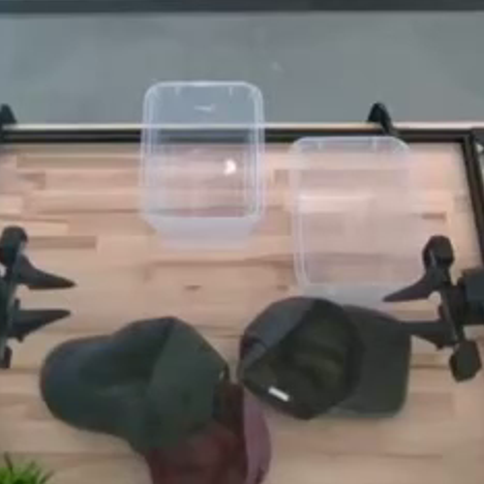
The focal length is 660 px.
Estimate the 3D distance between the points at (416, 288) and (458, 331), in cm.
7.5
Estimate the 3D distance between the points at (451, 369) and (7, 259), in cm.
61.4
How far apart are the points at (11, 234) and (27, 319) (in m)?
0.120
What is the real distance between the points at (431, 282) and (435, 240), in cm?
5.8
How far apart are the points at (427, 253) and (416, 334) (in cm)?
12.6
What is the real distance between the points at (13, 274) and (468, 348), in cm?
59.8
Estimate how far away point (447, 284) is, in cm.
87.5
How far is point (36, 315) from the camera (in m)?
0.858
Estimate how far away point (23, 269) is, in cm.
87.4
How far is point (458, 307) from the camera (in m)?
0.873
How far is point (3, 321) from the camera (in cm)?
84.4
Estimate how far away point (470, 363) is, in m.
0.814
